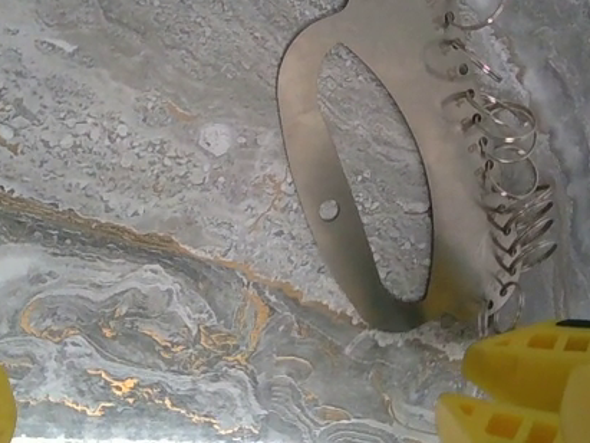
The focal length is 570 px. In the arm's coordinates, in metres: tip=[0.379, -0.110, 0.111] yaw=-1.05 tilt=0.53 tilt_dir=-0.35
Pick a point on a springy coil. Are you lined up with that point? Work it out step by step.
Springy coil: at (518, 204)
Where the gripper would land: (162, 265)
Error right in the picture ~ 0.151 m
Error up in the picture ~ 0.009 m
Picture right, in the arm's axes = (cos(yaw), sin(yaw)) = (cos(-1.05), sin(-1.05)) = (0.498, -0.867)
Picture up, in the arm's axes = (-sin(yaw), cos(yaw)) = (0.867, 0.498)
Move = error right * picture right + error up * picture up = 0.151 * (0.498, -0.867) + 0.009 * (0.867, 0.498) = (0.083, -0.126) m
Target = tip + move = (0.379, -0.110) + (0.083, -0.126) = (0.462, -0.236) m
Distance to move = sqrt(0.083**2 + (-0.126)**2) = 0.151 m
Lined up (within 0.02 m)? 0.151 >= 0.02, so no
